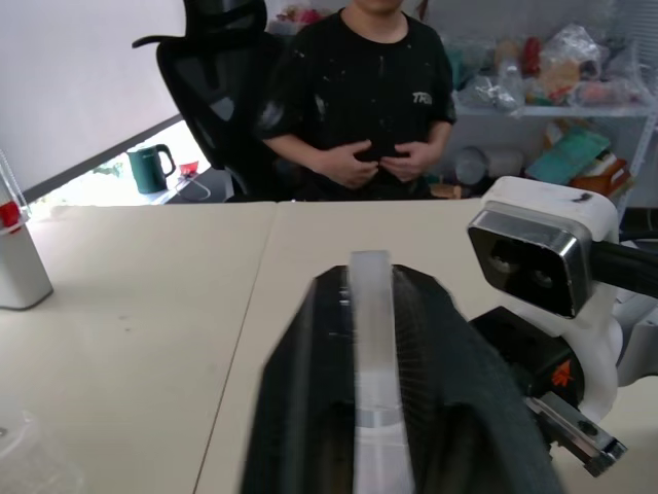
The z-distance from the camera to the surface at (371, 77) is 0.928 m.
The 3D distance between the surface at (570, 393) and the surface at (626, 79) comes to 1.591 m.
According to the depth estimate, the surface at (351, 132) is 0.956 m from the camera.
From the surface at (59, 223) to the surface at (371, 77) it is 0.697 m.
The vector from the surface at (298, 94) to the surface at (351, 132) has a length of 0.150 m.
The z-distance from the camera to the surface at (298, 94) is 0.943 m.
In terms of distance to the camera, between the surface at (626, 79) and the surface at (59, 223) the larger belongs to the surface at (626, 79).
